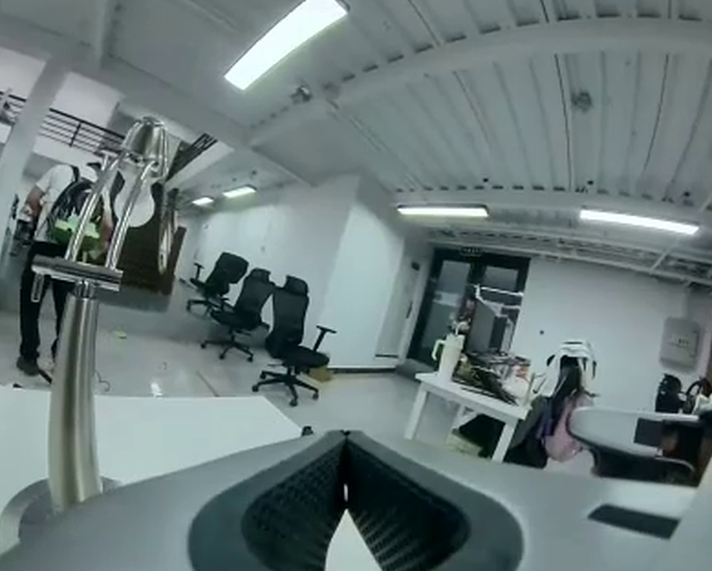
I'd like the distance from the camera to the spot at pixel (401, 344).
4.95 metres.
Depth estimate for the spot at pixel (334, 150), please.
3.29 metres.
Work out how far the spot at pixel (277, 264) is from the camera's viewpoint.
4.21 metres.
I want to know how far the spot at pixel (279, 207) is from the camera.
4.56 metres.
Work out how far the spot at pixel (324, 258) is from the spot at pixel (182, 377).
2.24 metres.
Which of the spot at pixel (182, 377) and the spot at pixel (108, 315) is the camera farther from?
The spot at pixel (108, 315).
